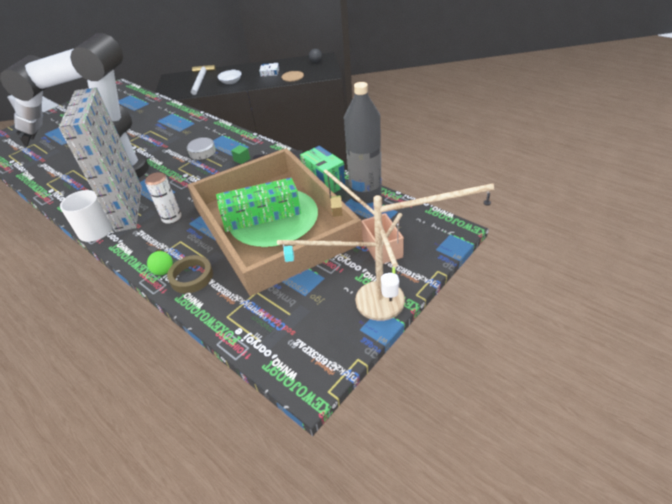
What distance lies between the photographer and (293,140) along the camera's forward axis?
7.735 ft

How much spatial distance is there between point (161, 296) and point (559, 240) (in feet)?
6.652

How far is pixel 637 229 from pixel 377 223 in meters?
2.141

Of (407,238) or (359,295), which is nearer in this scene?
(359,295)

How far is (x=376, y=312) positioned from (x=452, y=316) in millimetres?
1215

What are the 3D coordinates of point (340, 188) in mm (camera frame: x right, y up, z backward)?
(13, 178, -1313)

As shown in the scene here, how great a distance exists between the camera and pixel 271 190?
1181mm

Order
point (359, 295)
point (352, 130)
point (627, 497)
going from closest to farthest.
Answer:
point (359, 295) → point (352, 130) → point (627, 497)

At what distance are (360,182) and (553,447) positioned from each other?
119.8cm

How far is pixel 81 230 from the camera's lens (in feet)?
3.979

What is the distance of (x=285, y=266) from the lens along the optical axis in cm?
105.4

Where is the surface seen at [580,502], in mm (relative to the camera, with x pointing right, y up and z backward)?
(794, -813, -1517)

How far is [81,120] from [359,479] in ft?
4.557

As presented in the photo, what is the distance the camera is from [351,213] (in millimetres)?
1115

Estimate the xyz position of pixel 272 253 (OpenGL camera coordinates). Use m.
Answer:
(-0.155, -0.003, -1.144)

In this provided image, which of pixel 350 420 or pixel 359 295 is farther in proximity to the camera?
pixel 350 420

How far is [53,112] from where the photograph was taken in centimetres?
183.3

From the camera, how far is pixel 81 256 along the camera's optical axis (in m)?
2.594

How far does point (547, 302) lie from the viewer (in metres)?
2.106

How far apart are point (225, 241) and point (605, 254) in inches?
78.00

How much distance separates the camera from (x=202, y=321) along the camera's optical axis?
1.011m

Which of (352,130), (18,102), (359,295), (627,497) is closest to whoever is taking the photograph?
(359,295)
